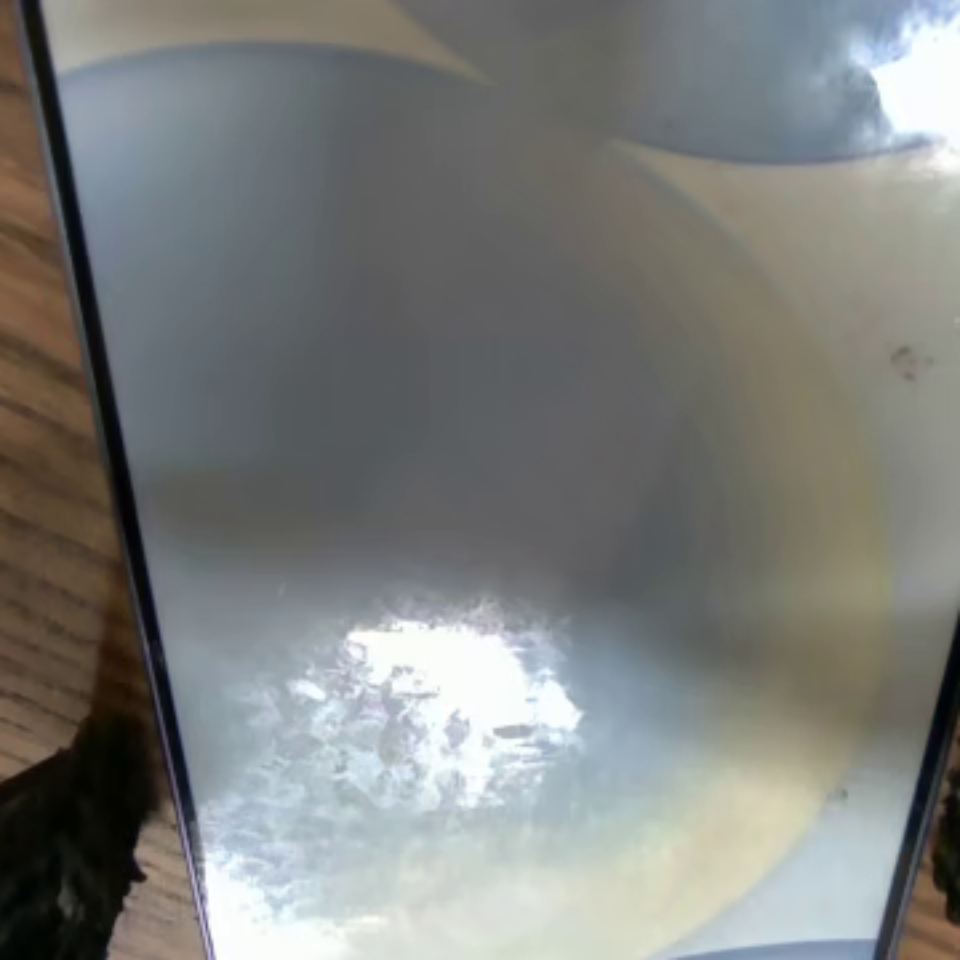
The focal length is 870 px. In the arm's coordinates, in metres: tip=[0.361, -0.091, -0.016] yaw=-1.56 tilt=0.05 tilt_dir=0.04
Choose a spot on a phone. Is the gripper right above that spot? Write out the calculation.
Phone: pixel (569, 281)
Going straight down, the gripper lands at: (543, 786)
Offset right in the image ≈ 0.003 m
Offset up in the image ≈ 0.055 m
Image right, in the arm's axes = (cos(yaw), sin(yaw)) = (cos(-1.56), sin(-1.56)) = (0.011, -1.000)
Image up, in the arm's axes = (-sin(yaw), cos(yaw)) = (1.000, 0.011)
Move = offset right * image right + offset up * image up = 0.003 * (0.011, -1.000) + 0.055 * (1.000, 0.011) = (0.055, -0.002) m
Target = tip + move = (0.361, -0.091) + (0.055, -0.002) = (0.416, -0.093) m
Distance to move = sqrt(0.055^2 + (-0.002)^2) = 0.055 m
Lined up (within 0.02 m)? 0.055 >= 0.02, so no
